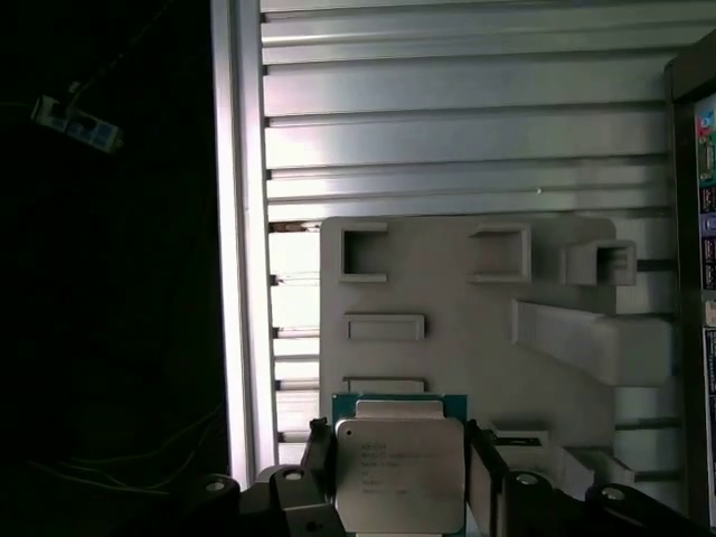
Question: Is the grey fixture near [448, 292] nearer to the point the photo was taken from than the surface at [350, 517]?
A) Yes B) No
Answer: B

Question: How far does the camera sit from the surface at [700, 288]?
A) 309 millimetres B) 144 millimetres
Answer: A

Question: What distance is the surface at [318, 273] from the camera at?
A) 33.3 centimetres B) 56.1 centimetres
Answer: A

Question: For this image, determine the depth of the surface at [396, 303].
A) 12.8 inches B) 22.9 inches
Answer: A

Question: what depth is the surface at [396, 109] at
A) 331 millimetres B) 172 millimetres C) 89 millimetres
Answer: A

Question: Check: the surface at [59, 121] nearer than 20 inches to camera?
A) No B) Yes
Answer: A

